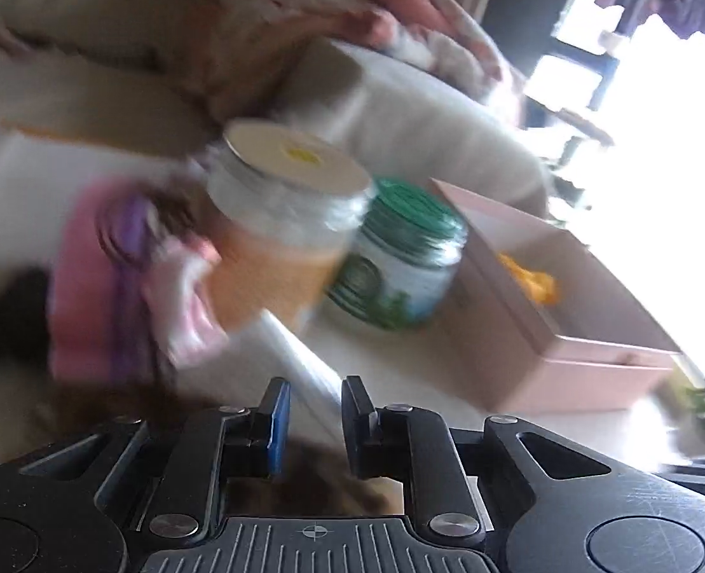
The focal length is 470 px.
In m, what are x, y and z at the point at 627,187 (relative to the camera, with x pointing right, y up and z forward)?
(1.386, 0.475, 2.058)

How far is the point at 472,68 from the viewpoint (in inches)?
22.59

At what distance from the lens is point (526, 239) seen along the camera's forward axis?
1.556 feet

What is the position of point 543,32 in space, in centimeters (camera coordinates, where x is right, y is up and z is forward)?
(47.8, 60.7, 96.9)

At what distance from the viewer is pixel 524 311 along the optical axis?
287 mm

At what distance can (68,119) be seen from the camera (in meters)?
0.494

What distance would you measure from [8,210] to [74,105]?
38.8 centimetres

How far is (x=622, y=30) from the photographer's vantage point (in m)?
2.158

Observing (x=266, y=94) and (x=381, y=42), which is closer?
(x=381, y=42)

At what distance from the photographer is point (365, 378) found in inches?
10.59

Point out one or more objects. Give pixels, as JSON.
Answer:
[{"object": "white cloth", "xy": [306, 362]}]

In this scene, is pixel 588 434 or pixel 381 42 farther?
pixel 381 42

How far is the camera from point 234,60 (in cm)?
63.6

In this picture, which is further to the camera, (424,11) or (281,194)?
(424,11)

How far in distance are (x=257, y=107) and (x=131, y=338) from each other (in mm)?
565

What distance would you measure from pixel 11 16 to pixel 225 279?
91.4cm

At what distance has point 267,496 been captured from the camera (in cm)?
15.8

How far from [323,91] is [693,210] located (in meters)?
2.331
